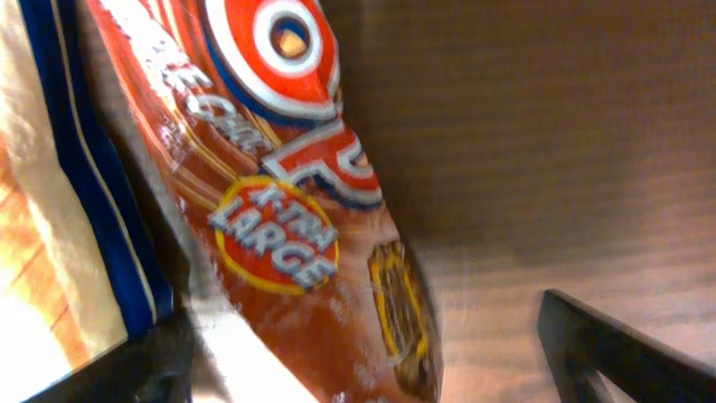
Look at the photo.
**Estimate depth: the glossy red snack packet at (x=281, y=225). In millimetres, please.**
74

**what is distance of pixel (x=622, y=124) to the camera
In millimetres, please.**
103

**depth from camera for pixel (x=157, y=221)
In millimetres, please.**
99

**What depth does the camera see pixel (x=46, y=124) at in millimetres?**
77

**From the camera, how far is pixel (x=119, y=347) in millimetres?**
70

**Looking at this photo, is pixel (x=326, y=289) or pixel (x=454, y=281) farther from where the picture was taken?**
pixel (x=454, y=281)

